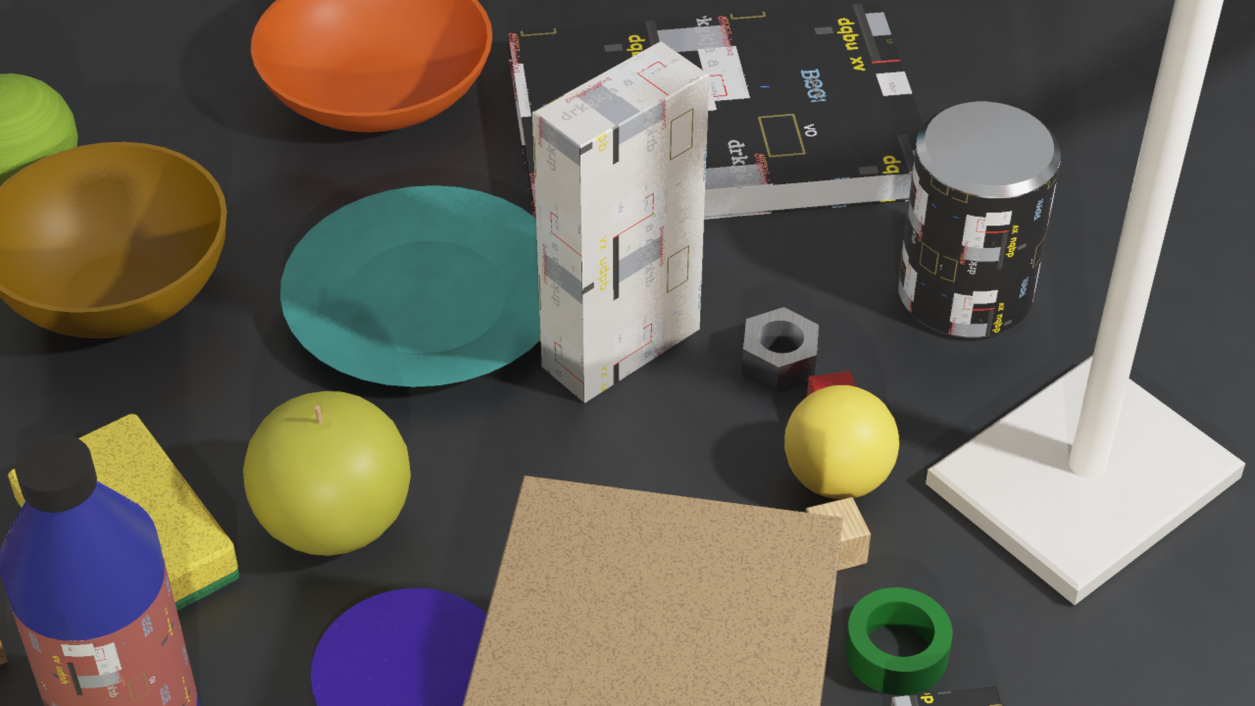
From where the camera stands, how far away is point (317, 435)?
1012 millimetres

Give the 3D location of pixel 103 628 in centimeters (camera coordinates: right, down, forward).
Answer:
(-21.5, 11.3, 88.3)

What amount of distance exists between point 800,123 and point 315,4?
31.1 cm

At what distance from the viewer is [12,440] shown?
3.631 feet

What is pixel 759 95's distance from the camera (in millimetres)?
1265

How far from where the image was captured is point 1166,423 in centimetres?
109.7

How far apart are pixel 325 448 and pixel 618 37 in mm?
402

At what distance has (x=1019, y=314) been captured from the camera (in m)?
1.15

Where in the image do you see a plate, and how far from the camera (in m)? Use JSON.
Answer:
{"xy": [417, 286], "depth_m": 1.180}

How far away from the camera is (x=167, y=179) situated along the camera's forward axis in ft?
3.92

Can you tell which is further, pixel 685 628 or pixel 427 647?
pixel 427 647

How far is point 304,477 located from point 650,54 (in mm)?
263

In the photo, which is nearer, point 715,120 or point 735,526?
point 735,526

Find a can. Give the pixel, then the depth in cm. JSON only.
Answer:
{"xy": [977, 219], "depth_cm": 109.2}

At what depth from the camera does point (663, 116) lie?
1029 mm

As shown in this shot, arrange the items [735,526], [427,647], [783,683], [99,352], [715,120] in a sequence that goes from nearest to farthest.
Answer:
[783,683] < [735,526] < [427,647] < [99,352] < [715,120]

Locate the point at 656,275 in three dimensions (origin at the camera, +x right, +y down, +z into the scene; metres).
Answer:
(0.015, -0.040, 1.103)

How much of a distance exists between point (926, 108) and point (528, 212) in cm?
25.4

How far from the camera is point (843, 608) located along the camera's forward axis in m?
1.03
